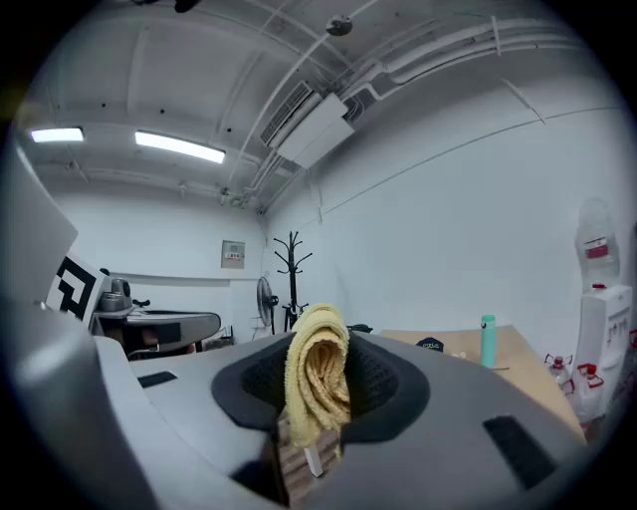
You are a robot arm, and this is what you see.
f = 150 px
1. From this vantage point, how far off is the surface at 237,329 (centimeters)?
274 centimeters
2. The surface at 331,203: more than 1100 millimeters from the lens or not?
Yes
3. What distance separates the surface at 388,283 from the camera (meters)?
1.33 meters
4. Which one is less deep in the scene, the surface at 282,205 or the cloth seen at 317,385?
The cloth seen at 317,385
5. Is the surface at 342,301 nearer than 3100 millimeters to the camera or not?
Yes
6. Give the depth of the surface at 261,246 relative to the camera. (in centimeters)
347 centimeters
